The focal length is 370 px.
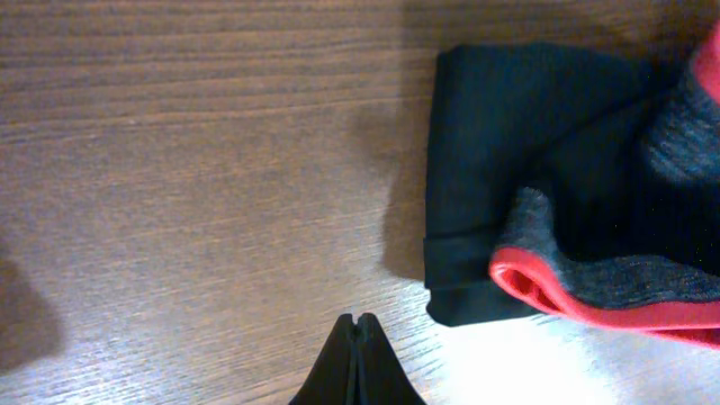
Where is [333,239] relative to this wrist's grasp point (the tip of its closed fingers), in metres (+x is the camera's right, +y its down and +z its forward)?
(-0.013, -0.016, 0.091)

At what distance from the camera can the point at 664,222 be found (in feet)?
0.60

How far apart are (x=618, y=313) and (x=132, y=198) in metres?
0.20

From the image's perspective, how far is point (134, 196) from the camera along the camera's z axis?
0.510 ft

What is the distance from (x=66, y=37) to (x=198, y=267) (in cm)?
10.4

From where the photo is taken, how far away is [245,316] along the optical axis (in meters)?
0.18

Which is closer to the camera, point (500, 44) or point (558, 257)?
point (558, 257)

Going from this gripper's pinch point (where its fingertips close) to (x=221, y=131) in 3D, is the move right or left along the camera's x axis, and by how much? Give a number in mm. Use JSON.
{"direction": "left", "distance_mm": 60}

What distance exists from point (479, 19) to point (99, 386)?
25.5 centimetres

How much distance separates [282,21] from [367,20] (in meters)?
0.04

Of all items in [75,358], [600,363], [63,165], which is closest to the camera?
[63,165]

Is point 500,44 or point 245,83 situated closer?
point 245,83

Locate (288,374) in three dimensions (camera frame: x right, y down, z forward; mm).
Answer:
(-40, 94, 200)

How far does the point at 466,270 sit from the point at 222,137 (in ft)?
0.43

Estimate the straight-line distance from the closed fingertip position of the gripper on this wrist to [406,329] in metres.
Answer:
0.13

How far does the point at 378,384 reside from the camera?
0.06 metres

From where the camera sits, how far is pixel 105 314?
0.17 m

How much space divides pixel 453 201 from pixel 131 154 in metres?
0.15

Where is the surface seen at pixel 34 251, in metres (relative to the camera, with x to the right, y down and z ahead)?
(-0.136, 0.020, 0.151)

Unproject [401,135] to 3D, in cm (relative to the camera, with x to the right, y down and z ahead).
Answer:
(2.0, -3.4, 18.2)

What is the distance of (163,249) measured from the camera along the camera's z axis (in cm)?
16.5

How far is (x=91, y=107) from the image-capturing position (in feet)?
0.47

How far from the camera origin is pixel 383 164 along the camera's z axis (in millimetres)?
183

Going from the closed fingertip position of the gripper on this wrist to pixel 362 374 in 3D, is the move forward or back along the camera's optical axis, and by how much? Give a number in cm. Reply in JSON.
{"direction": "back", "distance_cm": 3.1}

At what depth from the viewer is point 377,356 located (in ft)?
0.23

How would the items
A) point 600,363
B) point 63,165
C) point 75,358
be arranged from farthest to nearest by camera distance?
point 600,363, point 75,358, point 63,165

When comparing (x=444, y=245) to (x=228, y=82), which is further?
(x=444, y=245)
